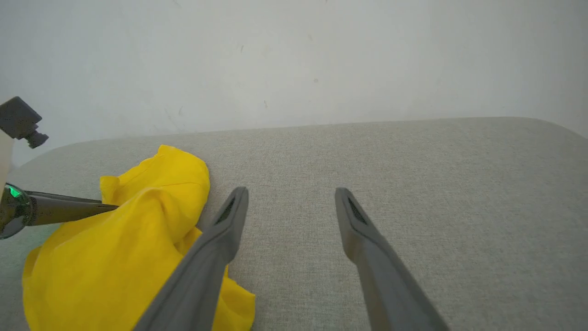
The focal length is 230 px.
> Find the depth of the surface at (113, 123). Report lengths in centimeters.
around 62.3 cm
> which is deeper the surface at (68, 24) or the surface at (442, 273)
the surface at (68, 24)
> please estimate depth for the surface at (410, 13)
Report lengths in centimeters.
around 41.6 cm
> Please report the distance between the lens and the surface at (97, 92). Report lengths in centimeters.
around 56.6 cm
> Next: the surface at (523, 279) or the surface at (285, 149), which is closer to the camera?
the surface at (523, 279)
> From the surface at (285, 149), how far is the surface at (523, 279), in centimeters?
around 28.5 cm
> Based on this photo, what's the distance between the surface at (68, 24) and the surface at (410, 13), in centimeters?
around 71.7 cm
